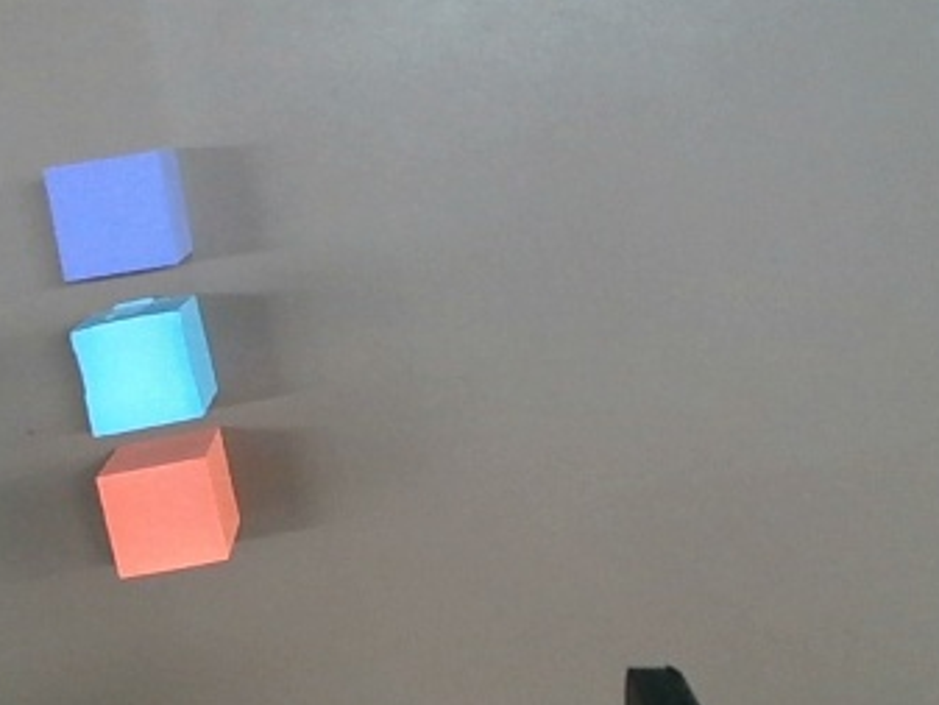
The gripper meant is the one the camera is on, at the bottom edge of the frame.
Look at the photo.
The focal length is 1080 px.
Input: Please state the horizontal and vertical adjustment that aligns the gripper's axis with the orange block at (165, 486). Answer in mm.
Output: 102 mm to the left, 92 mm down.
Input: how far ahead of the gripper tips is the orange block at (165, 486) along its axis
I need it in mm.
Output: Roughly 417 mm.
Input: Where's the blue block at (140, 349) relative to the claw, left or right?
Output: Left.
